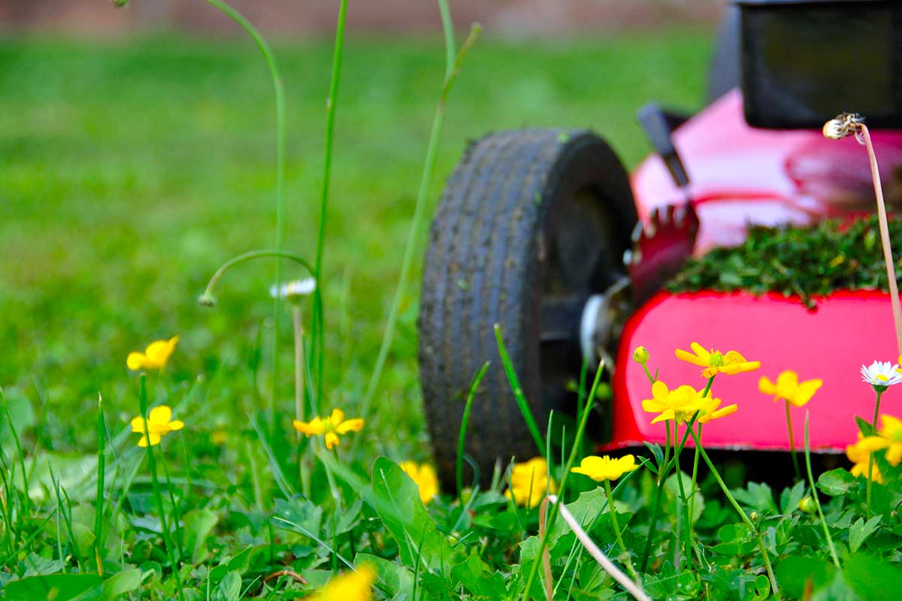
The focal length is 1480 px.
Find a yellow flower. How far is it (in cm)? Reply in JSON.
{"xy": [684, 403], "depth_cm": 51.3}
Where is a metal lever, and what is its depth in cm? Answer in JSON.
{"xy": [663, 140], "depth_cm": 78.7}
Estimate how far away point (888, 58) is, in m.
0.676
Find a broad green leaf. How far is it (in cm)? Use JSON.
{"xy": [407, 516], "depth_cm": 56.2}
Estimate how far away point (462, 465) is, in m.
0.674
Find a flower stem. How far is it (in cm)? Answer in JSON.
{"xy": [740, 513], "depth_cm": 54.5}
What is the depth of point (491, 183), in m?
0.697
